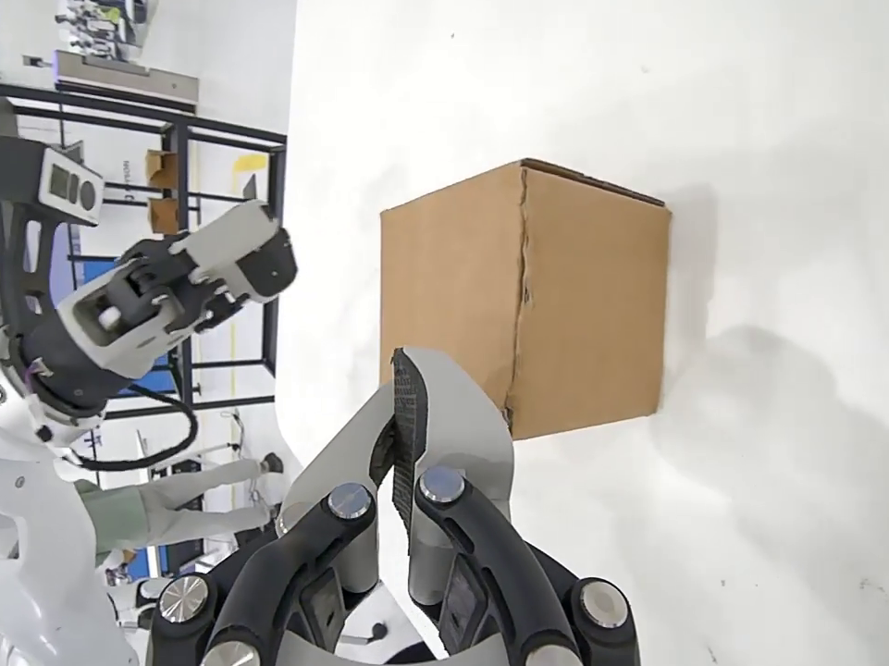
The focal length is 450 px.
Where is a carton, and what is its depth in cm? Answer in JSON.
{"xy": [535, 302], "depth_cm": 13.4}
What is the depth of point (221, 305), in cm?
26.7
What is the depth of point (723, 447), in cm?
15.9
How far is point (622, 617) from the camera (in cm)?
6.8
